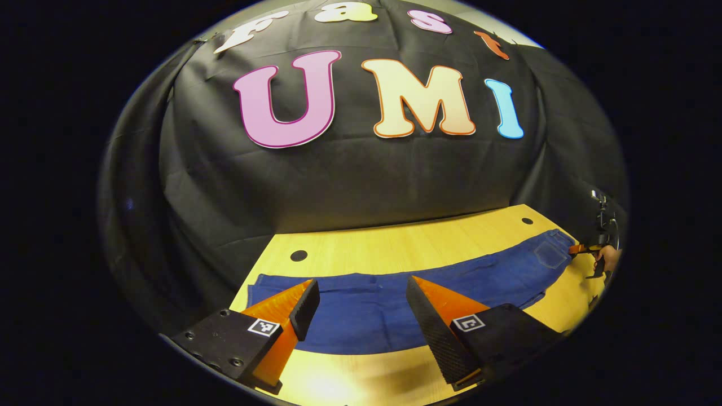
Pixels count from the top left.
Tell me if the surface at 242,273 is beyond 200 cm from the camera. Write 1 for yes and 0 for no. 0
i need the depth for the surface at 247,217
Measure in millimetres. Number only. 530
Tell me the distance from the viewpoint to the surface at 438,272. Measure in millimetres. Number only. 354
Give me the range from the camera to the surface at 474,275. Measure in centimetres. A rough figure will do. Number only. 31
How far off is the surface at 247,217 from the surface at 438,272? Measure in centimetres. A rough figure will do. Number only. 60
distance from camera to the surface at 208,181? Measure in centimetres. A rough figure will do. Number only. 44
